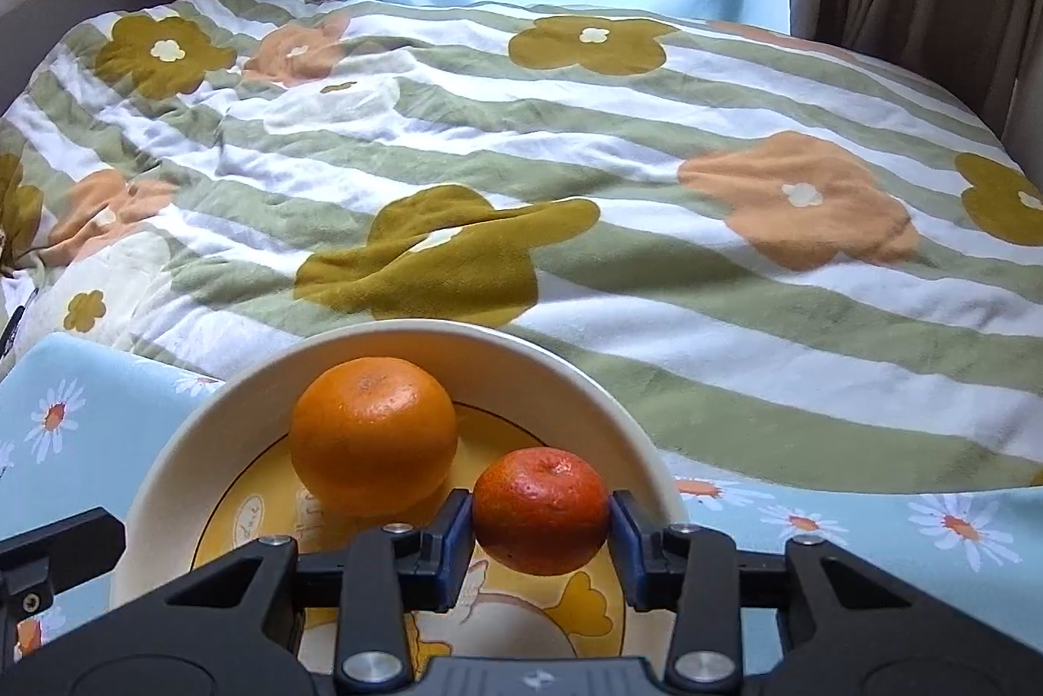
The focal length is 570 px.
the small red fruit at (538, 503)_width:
3.3 centimetres
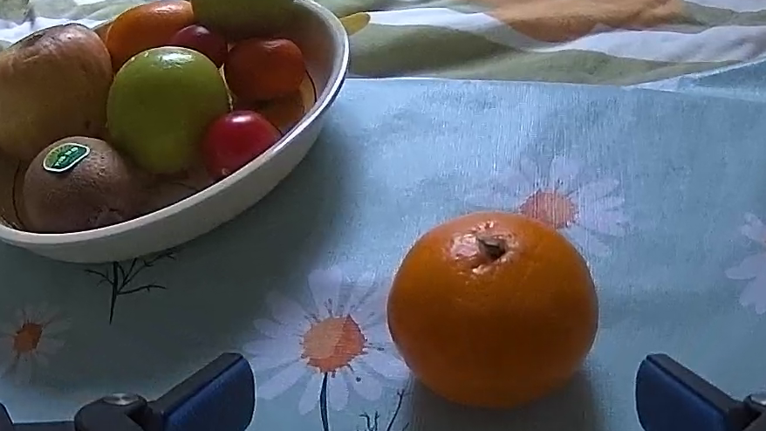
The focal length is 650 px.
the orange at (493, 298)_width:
5.9 centimetres
